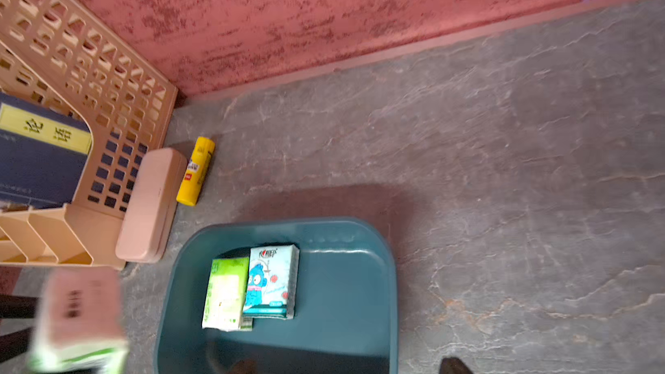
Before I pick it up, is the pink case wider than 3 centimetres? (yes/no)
Yes.
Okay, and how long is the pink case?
About 16.4 centimetres.
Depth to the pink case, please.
About 38.9 centimetres.
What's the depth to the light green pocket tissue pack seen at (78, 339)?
About 12.4 centimetres.
